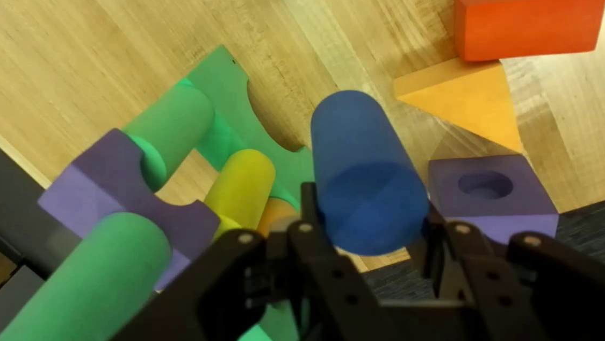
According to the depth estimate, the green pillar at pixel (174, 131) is 22.4 cm from the camera.
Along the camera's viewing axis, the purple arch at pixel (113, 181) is 17.9 cm out.
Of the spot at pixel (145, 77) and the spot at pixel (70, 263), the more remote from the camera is the spot at pixel (145, 77).
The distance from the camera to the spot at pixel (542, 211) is 27.8 cm.
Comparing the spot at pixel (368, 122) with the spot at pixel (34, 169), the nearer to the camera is the spot at pixel (368, 122).
